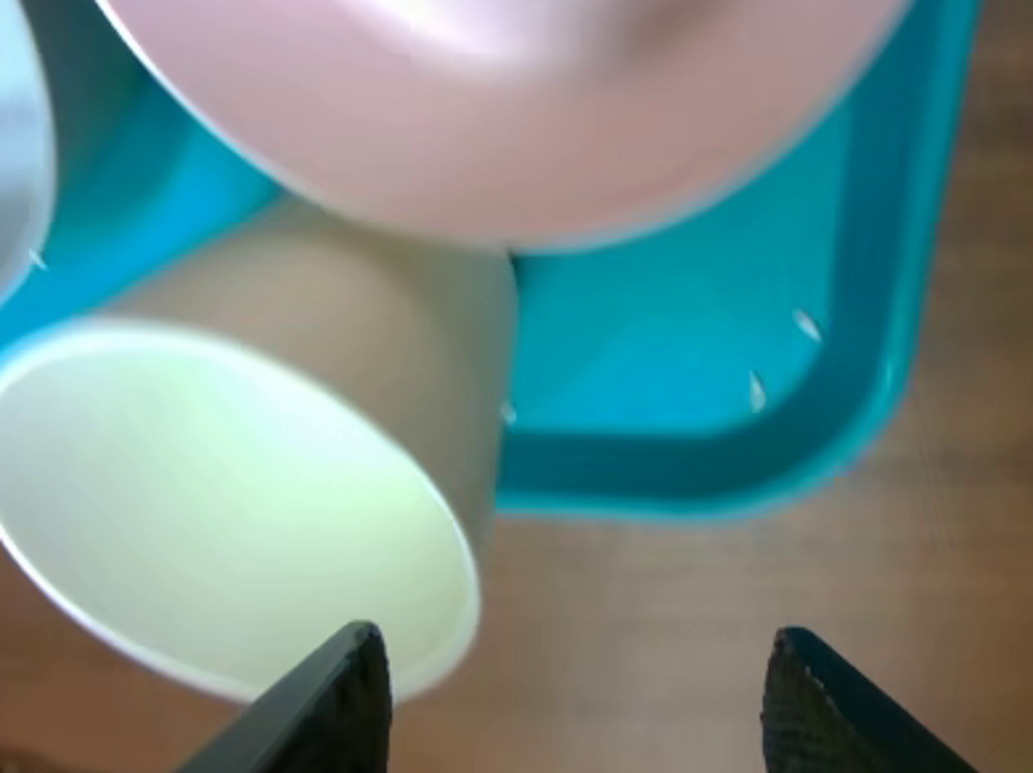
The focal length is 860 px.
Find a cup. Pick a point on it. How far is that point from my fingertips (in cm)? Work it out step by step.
Where the fingertips would meet: pixel (570, 672), depth ≈ 9.5 cm
Cup: pixel (237, 435), depth ≈ 15.4 cm
Forward = object depth - fingertip depth = 15.4 - 9.5 = 5.9 cm
Right of the fingertips ≈ -6.0 cm
Down from the fingertips ≈ -2.1 cm
Straight-line distance = sqrt(forward^2 + right^2 + down^2) = sqrt(5.9^2 + (-6.0)^2 + (-2.1)^2) = 8.7 cm
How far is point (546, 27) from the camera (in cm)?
15.0
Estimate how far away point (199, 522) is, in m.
0.150
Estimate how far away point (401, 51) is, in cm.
14.6
